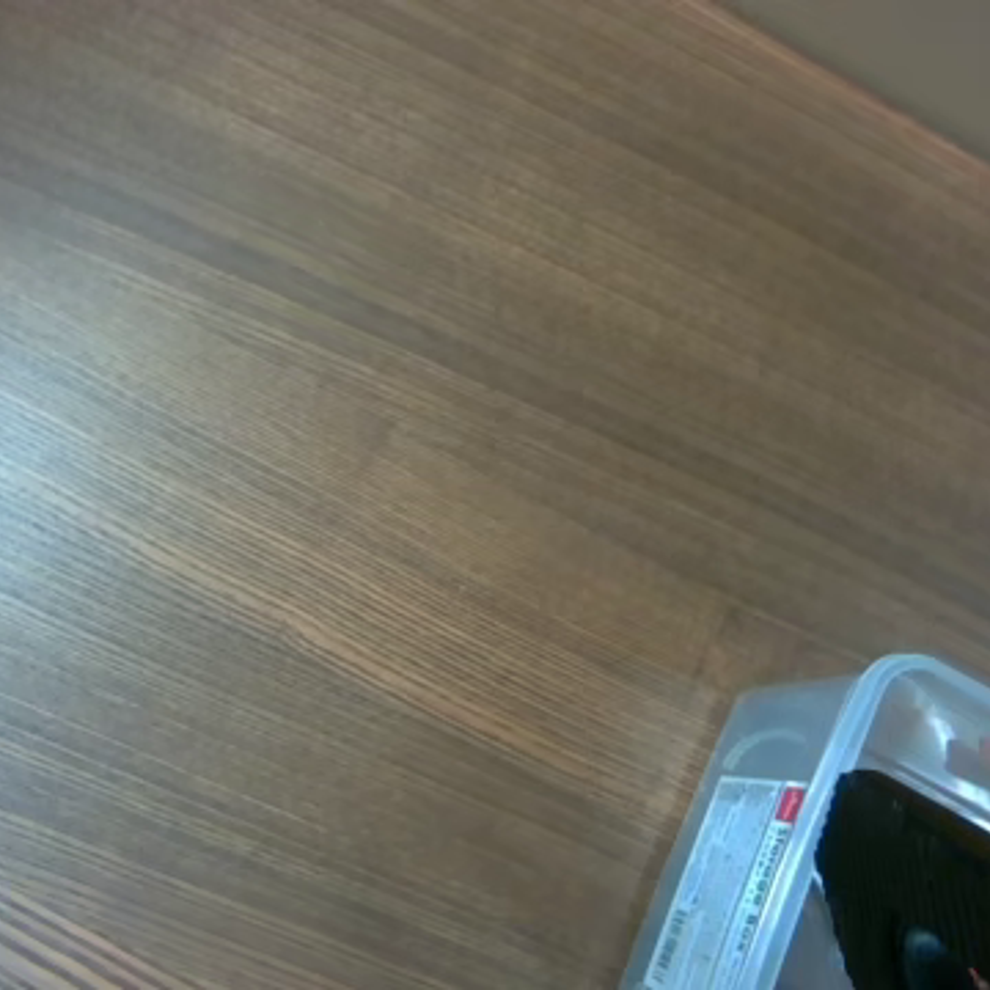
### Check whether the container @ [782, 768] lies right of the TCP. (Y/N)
Y

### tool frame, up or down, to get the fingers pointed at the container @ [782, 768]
down

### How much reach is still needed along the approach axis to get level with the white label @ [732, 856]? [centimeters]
14.9 cm

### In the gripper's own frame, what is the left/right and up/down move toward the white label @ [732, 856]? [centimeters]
right: 11.2 cm and down: 17.2 cm

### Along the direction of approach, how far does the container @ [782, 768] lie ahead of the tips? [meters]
0.160 m

